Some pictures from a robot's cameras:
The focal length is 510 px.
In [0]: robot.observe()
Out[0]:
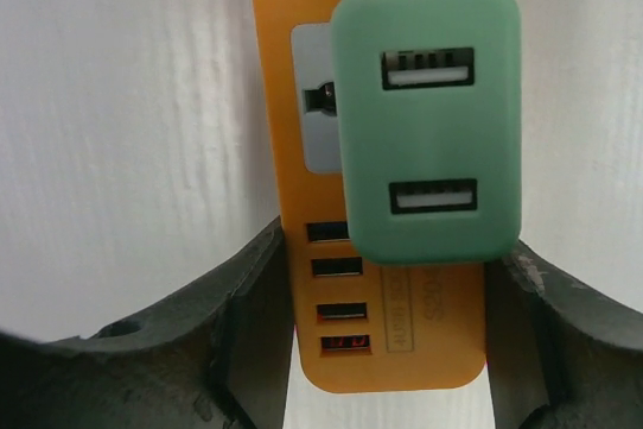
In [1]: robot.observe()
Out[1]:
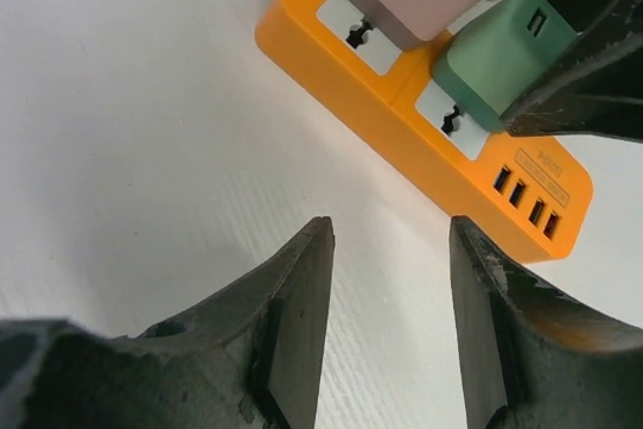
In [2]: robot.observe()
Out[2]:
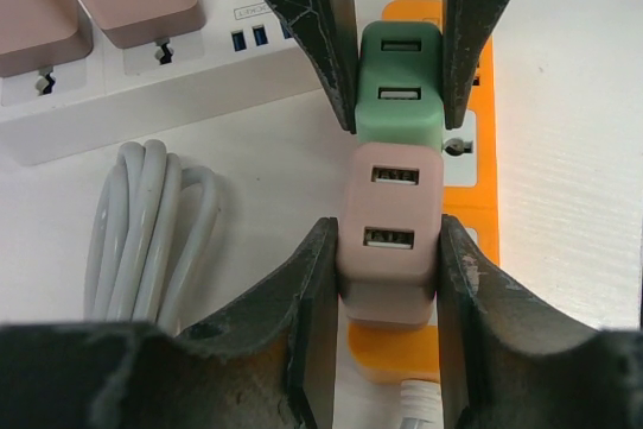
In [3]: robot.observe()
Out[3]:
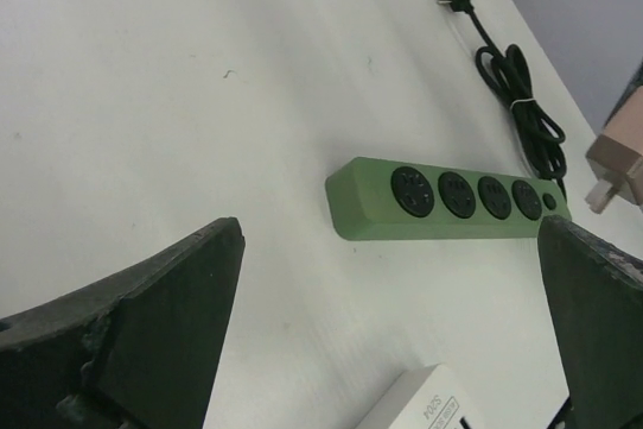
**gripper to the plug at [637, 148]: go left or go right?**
right

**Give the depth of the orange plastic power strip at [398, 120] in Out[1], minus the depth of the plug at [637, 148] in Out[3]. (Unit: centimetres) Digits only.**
-3.9

